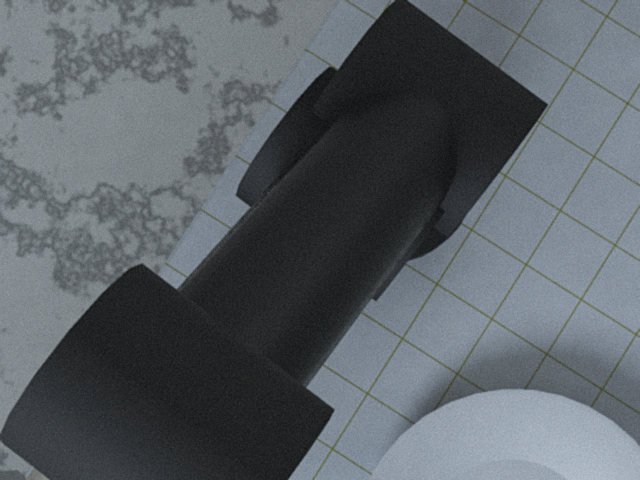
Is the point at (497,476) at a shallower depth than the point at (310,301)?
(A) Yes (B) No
(B)
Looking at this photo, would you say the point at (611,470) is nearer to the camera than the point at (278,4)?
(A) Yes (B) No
(A)
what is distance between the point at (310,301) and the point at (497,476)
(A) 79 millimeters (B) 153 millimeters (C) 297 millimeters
(C)
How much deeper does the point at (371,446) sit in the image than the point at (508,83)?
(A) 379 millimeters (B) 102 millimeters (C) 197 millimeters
(C)
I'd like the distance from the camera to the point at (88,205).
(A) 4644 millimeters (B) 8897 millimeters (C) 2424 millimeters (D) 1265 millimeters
(D)
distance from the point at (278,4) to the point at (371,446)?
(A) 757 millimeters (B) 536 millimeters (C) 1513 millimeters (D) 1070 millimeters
(A)
